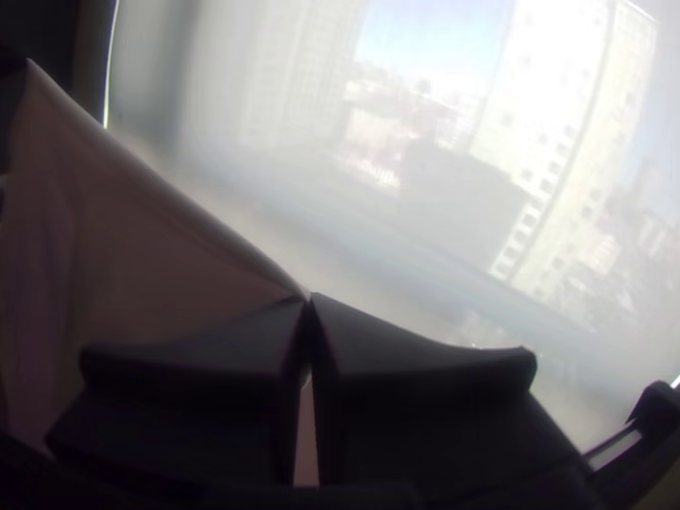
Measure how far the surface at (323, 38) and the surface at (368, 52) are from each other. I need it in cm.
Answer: I get 10.0 centimetres.
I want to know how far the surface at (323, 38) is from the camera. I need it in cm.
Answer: 51.4 centimetres, roughly.
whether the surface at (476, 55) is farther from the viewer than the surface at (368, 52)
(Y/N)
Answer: N.
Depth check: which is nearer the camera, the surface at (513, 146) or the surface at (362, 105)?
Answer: The surface at (513, 146) sits closer.
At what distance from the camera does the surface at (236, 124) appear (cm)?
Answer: 67.6 centimetres.
